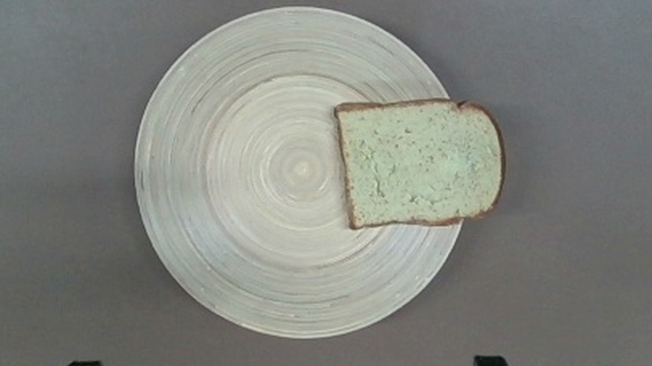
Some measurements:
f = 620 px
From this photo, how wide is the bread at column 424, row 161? 13.9 cm
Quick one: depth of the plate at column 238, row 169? 58.9 cm
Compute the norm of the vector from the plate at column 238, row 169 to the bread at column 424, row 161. 17.6 cm
